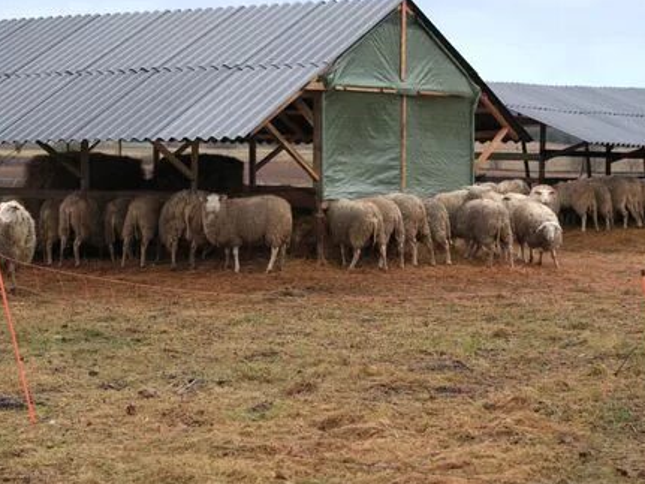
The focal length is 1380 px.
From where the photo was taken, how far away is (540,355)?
46.6ft

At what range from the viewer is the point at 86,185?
2389 cm

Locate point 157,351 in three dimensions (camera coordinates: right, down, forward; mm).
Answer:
(-1751, 1162, 14652)

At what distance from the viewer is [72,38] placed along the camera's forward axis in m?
28.2

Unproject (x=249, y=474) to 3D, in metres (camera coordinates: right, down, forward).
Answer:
(-0.50, 1.58, 9.44)

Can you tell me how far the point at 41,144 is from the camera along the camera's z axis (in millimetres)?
23777

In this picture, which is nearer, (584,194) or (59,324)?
(59,324)

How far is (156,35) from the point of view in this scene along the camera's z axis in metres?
26.9

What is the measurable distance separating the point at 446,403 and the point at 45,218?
13.3m

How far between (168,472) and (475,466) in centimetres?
212

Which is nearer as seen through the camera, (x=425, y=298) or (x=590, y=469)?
(x=590, y=469)

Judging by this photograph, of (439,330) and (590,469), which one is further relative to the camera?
(439,330)

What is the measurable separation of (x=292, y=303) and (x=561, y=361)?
5.37 metres

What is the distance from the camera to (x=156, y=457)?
991cm

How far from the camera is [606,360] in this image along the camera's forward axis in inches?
543

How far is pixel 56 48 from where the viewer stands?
27832 millimetres

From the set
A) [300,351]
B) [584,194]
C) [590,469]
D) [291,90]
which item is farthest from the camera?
[584,194]

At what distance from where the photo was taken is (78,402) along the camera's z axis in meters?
12.0

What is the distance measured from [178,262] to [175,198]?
1.36 metres

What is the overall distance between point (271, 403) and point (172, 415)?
37.0 inches

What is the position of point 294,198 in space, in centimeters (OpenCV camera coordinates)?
(-48, -73, 2310)

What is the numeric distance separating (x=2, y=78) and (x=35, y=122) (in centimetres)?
346

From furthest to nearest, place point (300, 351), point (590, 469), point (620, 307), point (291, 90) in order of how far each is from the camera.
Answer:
point (291, 90) > point (620, 307) > point (300, 351) > point (590, 469)
